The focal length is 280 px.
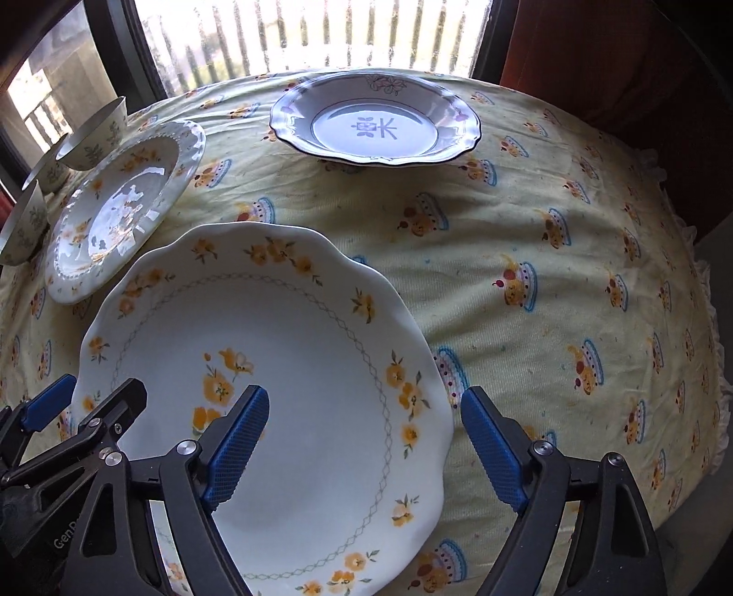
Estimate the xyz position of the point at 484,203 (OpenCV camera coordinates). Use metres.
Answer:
(0.092, -0.085, 0.191)

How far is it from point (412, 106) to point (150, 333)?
0.299m

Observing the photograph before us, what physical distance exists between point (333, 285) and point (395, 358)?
46mm

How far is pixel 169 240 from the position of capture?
176mm

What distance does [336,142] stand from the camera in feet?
0.670

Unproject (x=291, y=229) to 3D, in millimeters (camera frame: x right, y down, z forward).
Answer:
(-37, -43, 135)

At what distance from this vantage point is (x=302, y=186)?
0.630 ft

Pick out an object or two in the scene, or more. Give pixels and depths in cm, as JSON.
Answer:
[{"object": "shallow dish", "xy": [376, 122], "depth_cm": 21.8}]

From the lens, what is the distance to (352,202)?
0.186 meters

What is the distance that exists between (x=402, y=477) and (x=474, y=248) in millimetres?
146

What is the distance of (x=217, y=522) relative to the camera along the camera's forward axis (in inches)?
4.29

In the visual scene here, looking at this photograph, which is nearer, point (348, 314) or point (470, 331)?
point (348, 314)

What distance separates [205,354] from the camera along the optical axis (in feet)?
0.464

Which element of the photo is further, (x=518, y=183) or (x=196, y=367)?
(x=518, y=183)

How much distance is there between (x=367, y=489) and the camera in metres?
0.115

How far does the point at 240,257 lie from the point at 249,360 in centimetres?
5.6

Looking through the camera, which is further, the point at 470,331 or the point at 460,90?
the point at 460,90

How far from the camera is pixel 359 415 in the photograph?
12.9cm
